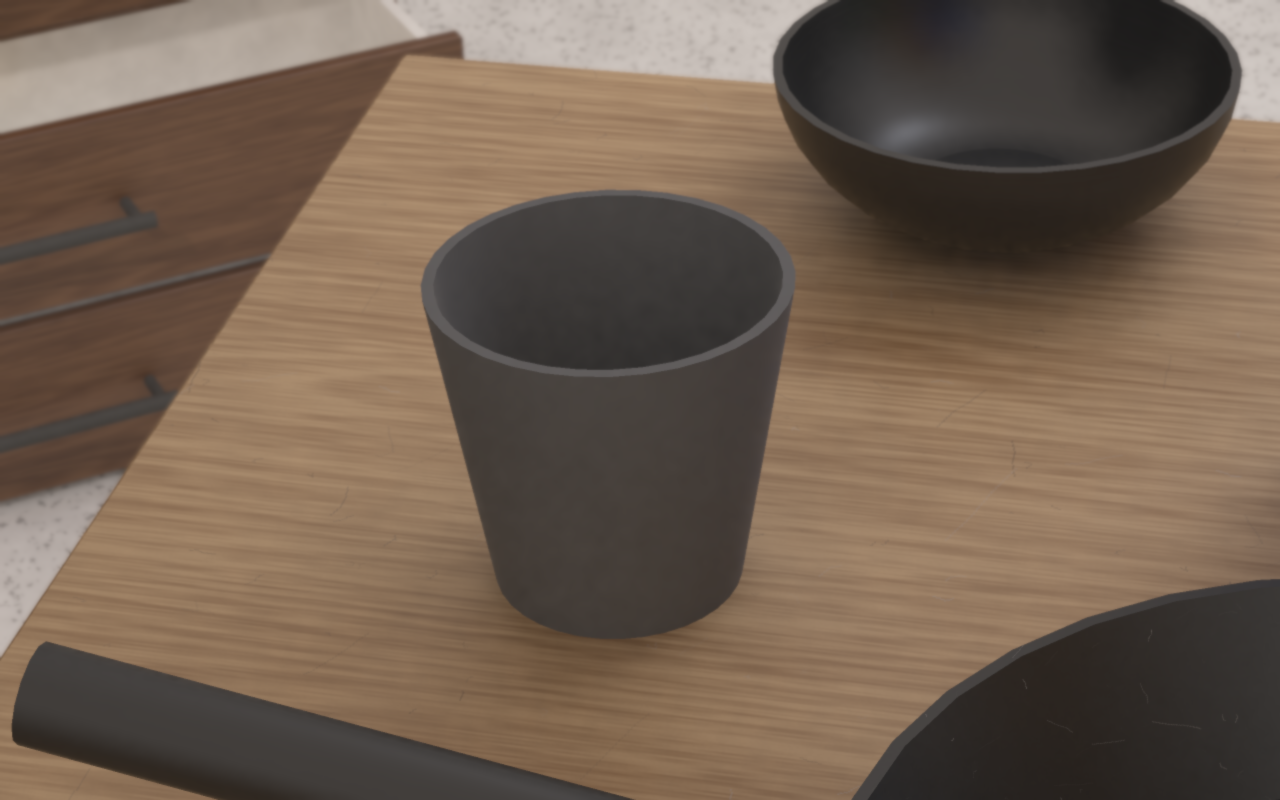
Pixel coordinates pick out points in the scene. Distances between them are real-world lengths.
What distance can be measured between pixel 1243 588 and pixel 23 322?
4.475ft

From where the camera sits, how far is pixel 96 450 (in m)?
2.00

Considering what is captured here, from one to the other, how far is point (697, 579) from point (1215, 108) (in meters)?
0.26

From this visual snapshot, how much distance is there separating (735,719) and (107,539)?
0.588 ft

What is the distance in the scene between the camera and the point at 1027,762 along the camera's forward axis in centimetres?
65.9

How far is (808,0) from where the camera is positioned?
261.6 cm

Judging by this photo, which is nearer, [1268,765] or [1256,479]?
[1268,765]

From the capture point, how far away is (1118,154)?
938mm

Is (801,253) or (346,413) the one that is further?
(801,253)

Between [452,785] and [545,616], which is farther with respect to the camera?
[545,616]

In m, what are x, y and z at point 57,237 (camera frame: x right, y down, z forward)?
(-0.357, -0.100, 1.873)

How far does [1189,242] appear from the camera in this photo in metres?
0.90

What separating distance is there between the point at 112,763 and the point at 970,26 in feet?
1.47

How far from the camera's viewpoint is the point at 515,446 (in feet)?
2.34

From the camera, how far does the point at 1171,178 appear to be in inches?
34.16

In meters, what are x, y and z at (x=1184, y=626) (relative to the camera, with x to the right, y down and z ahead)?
(0.121, 0.050, 0.677)

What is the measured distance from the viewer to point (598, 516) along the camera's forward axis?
28.31 inches
